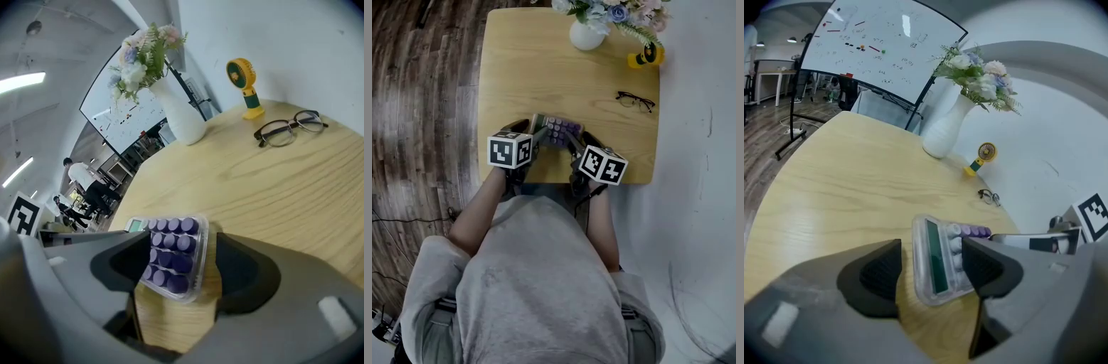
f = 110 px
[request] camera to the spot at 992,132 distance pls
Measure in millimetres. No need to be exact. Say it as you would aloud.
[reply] four hundred fifty-five millimetres
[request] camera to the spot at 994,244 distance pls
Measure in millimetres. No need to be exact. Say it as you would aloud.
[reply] sixty-one millimetres
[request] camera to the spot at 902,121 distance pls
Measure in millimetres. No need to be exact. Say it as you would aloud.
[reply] nine hundred fifty-seven millimetres
